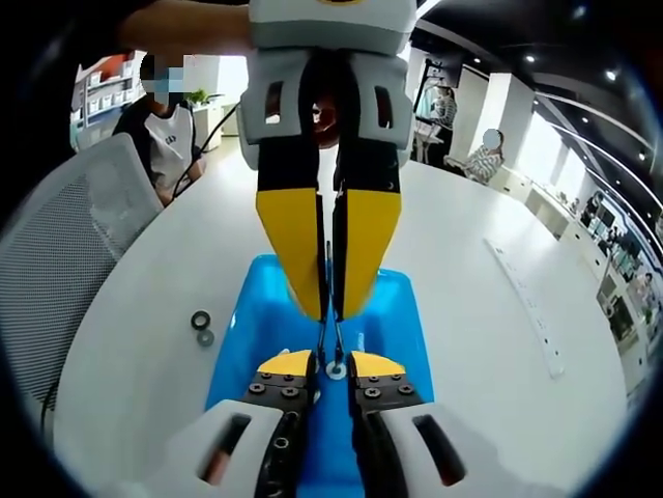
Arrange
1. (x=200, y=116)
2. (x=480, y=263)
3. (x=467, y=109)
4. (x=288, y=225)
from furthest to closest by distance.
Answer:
(x=467, y=109) > (x=200, y=116) > (x=480, y=263) > (x=288, y=225)

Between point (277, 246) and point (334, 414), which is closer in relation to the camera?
point (277, 246)

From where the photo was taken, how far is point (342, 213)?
0.250ft

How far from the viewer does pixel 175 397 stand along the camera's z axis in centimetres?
10.4

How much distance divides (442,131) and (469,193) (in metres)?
1.855

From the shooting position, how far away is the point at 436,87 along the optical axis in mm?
1336

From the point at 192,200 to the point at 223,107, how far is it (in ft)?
12.742

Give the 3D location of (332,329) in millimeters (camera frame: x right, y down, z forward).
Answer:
(-1, 64, 178)

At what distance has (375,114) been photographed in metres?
0.078

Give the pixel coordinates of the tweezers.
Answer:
(329, 272)

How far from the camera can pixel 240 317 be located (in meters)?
0.126

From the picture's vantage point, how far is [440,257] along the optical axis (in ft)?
0.936

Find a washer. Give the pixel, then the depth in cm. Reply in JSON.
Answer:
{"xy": [337, 369], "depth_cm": 14.9}

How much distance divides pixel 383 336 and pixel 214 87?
4.885 m

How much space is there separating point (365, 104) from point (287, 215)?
0.193ft

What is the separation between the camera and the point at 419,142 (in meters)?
1.945

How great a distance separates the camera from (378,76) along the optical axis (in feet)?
0.259

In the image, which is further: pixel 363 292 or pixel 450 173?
pixel 450 173

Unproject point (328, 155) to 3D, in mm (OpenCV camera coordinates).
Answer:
(-13, -270, 560)
